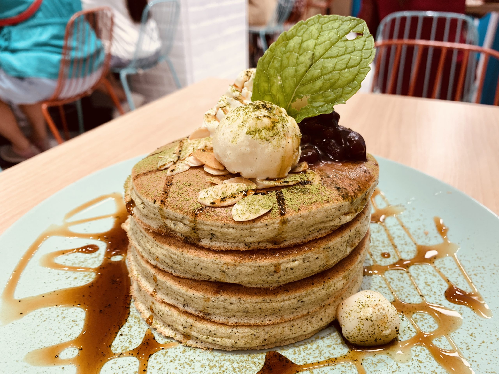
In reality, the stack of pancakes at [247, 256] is eleven centimetres wide.
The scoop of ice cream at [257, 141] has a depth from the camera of twenty-four centimetres.
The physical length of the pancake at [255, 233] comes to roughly eleven centimetres.
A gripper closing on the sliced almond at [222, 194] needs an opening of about one centimetre.
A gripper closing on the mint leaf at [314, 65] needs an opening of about four centimetres.
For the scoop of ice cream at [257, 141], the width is four centimetres.
